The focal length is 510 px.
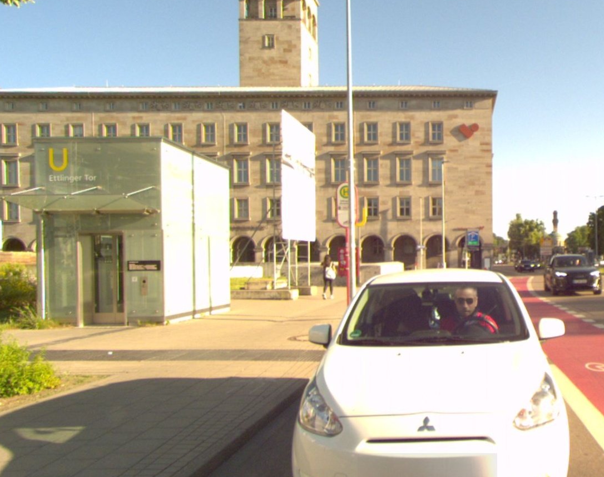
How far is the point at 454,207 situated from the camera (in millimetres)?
53788

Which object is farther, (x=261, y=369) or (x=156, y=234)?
(x=156, y=234)

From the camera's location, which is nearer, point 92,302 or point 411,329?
point 411,329

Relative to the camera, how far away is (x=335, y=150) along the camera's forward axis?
57882mm

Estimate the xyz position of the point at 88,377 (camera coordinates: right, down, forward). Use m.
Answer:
(-2.70, 1.93, 8.19)

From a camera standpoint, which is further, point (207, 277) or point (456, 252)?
point (456, 252)

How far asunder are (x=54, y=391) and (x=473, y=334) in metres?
5.50

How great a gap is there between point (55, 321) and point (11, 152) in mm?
61286

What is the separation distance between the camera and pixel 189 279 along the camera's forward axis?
14.1 meters

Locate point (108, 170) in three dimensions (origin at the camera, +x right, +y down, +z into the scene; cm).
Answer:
(-389, -146, 1329)

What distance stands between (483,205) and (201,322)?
4481 centimetres

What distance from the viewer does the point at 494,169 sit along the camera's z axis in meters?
52.7

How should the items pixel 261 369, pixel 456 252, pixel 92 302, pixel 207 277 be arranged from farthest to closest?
pixel 456 252 > pixel 207 277 > pixel 92 302 > pixel 261 369

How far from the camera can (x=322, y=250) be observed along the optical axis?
5809 centimetres

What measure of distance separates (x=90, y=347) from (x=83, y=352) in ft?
1.76

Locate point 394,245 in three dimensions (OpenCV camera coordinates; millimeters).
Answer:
(10423, 736, 55774)

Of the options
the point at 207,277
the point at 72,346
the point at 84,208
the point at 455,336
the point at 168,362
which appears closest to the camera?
the point at 455,336

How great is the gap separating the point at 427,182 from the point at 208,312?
43690mm

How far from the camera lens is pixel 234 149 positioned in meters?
61.3

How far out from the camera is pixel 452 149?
177 ft

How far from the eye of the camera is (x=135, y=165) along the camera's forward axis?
43.1ft

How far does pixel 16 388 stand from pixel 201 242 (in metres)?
8.07

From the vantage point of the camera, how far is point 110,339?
12.0 metres
